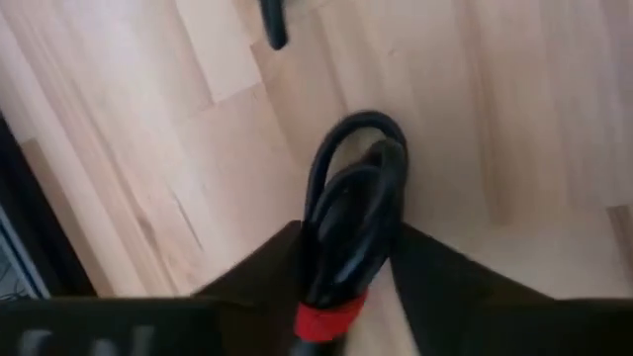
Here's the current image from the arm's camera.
The end effector reaches the red strap seen at x=321, y=325 with its fingertips after moving 0.4 inches to the left, 0.8 inches down and 0.8 inches back.
